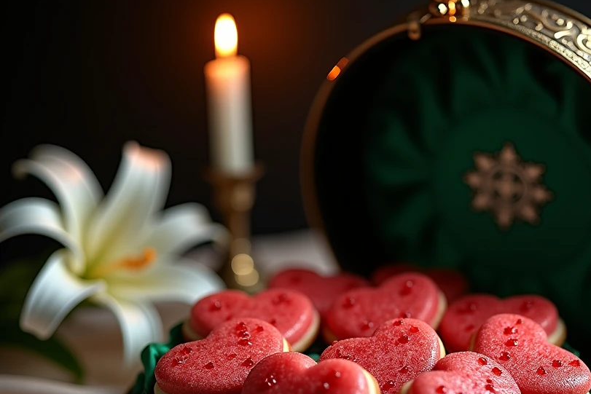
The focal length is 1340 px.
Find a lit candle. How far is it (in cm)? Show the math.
Location: (229, 102)
Endpoints: (224, 13), (233, 174)
Size in the image = sqrt((233 - 224)^2 + (174 - 13)^2) = 161 px
True size ≈ 8.6 cm
Distance = focal length * true size / size in the image = 1340 * 8.6 / 161 = 71.6 cm
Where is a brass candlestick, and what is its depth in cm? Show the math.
Location: (237, 225)
Endpoints: (235, 176), (245, 290)
Size in the image = sqrt((245 - 235)^2 + (290 - 176)^2) = 114 px
True size ≈ 6.3 cm
Distance = focal length * true size / size in the image = 1340 * 6.3 / 114 = 74.1 cm
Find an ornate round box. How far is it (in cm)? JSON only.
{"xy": [489, 207], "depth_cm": 66.4}
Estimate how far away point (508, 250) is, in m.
0.665
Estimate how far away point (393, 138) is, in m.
0.679
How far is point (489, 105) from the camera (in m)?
0.648
